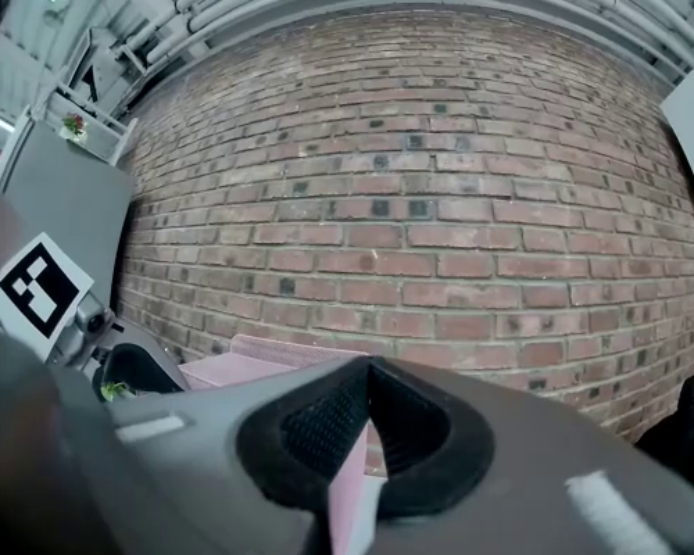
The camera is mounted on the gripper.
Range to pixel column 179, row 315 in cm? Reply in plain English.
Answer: Its depth is about 54.9 cm.
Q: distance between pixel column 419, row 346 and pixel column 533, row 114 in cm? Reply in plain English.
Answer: Around 68.2 cm, point to point.
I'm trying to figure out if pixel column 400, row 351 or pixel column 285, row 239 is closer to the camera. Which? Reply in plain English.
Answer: Pixel column 400, row 351, by the look of it.
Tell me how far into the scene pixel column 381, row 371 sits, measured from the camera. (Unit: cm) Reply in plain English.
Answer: Roughly 9.9 cm from the viewpoint.
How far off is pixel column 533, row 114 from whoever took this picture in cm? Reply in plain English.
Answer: Roughly 33.8 cm.
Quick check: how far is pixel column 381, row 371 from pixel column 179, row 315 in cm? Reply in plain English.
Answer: The distance is about 68.6 cm.
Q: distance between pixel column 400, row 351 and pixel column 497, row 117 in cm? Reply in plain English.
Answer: Close to 62.3 cm.
